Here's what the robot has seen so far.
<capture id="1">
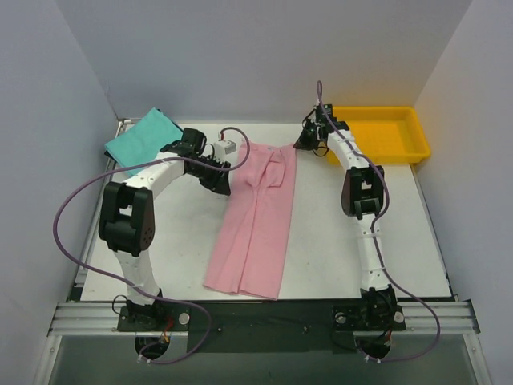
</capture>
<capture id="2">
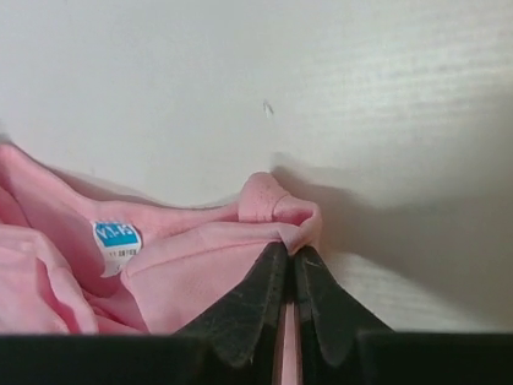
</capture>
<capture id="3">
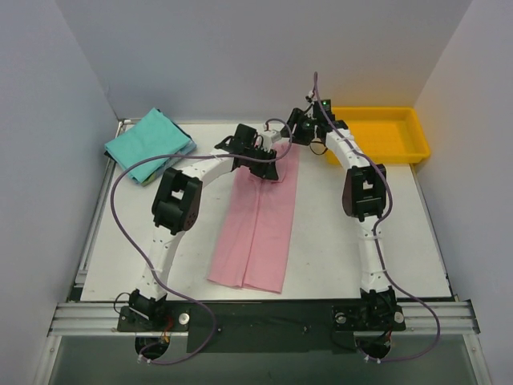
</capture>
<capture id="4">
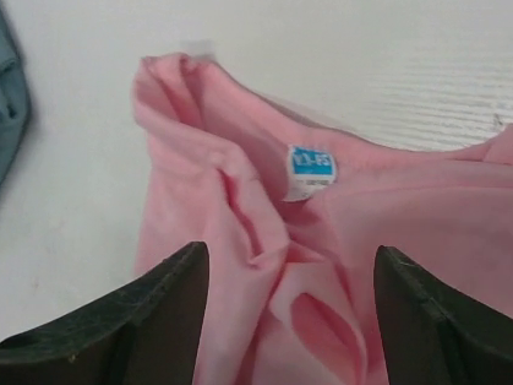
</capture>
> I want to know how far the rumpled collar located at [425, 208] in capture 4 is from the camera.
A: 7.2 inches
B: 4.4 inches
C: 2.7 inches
A
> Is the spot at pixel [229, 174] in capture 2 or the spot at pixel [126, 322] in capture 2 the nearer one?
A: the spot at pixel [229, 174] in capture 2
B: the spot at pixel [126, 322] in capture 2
A
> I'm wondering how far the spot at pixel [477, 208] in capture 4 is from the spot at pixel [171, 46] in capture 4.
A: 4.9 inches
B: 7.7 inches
B
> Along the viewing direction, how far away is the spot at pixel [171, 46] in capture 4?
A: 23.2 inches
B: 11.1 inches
B
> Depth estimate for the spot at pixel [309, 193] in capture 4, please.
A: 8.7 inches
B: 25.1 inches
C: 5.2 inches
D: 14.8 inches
A
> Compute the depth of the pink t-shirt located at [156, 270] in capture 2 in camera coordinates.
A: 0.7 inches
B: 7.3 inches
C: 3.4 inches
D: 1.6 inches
B
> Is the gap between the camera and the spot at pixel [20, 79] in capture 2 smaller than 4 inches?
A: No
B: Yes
A
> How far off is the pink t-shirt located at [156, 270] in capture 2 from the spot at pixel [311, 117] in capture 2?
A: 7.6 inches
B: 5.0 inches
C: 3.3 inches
C
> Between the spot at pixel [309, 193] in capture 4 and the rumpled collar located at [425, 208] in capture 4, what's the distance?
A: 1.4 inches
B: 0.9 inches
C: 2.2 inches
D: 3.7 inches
C
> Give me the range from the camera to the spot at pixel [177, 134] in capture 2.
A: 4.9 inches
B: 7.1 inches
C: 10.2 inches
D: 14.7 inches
B
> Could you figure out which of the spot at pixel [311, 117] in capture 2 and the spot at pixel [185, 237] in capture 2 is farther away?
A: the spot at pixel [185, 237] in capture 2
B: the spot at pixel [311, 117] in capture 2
A
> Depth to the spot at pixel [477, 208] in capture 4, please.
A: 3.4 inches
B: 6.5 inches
B
